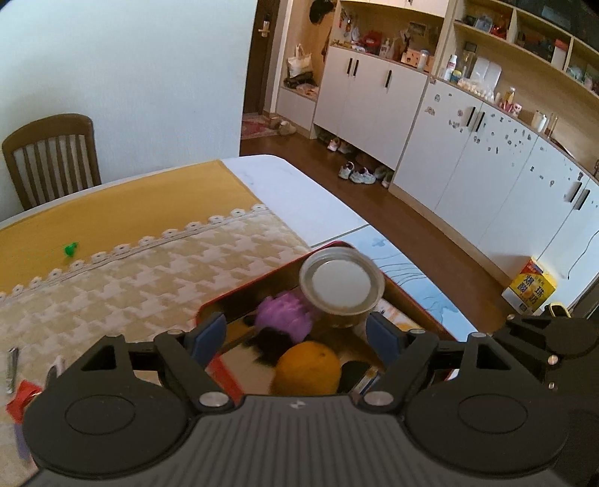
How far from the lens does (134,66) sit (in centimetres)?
73.4

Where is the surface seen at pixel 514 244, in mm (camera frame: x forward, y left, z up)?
(1376, -1373, 31)

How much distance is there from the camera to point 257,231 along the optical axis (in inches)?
15.10

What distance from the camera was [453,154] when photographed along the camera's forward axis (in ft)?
5.049

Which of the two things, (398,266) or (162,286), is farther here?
(398,266)

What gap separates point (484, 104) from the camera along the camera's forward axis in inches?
48.78

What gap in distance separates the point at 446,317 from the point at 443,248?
1562 mm

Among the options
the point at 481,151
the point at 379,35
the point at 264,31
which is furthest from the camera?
the point at 264,31

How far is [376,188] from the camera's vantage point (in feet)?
6.860

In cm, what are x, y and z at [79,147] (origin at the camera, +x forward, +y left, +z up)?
(69.1, 73.5, 34.5)

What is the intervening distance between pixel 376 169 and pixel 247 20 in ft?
5.176

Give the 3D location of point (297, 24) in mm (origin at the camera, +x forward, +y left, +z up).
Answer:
(2190, -10, 2298)

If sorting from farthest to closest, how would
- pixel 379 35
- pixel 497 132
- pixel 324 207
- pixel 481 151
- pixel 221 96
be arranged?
1. pixel 379 35
2. pixel 481 151
3. pixel 497 132
4. pixel 221 96
5. pixel 324 207

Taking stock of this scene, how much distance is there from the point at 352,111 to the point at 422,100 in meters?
0.657

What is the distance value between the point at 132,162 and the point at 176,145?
0.206m

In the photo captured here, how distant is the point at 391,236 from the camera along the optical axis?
5.490 feet

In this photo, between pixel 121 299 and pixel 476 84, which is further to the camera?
pixel 476 84

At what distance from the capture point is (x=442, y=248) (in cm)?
168.7

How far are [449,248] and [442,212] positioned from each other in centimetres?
25.7

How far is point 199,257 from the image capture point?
330 millimetres

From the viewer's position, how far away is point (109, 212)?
0.356m

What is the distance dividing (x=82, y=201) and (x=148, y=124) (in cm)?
74.4

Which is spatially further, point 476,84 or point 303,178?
point 476,84
